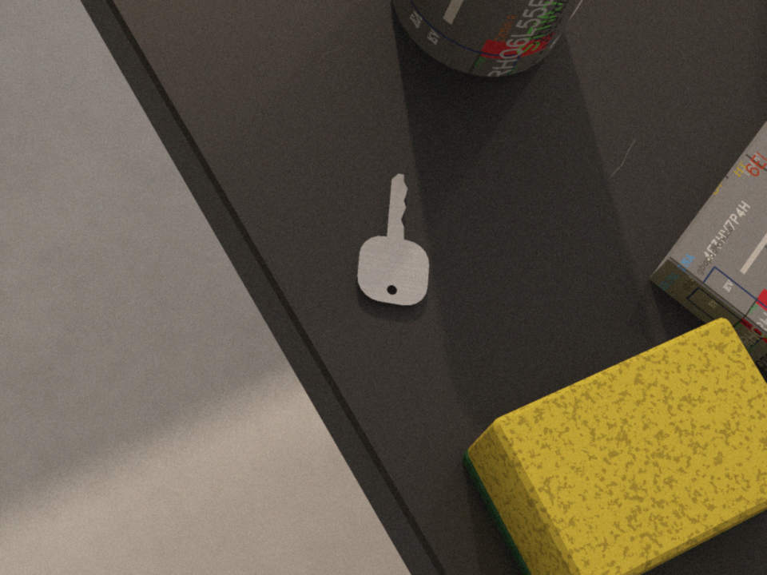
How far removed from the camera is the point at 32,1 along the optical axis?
131.5cm

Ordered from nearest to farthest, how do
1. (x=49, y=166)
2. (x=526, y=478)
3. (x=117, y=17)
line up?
(x=526, y=478), (x=117, y=17), (x=49, y=166)

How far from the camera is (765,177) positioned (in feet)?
2.06

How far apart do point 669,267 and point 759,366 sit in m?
0.06

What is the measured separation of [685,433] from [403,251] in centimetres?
12.6

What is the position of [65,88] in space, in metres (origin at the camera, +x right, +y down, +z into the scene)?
(-0.263, -0.165, 1.290)

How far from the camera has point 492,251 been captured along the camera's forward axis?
1.994ft

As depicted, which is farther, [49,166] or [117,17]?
[49,166]

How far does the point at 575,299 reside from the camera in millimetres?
608

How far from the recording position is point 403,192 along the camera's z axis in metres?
0.60

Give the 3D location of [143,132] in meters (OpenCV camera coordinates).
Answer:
(-0.199, -0.129, 1.291)

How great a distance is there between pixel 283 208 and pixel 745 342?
7.39 inches

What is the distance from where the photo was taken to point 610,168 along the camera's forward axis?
63.6cm

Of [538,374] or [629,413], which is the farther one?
[538,374]

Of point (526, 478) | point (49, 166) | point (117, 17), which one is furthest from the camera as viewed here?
point (49, 166)

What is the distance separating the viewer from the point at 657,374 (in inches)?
21.90

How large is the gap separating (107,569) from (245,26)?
2.046 feet

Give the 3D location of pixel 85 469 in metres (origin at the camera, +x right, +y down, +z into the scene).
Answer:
(-0.223, 0.136, 1.168)

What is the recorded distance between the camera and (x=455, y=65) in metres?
0.63

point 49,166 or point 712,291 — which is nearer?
point 712,291

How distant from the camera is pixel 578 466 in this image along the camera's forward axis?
0.54 meters

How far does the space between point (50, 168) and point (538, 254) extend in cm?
73.0

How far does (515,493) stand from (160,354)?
2.344 feet
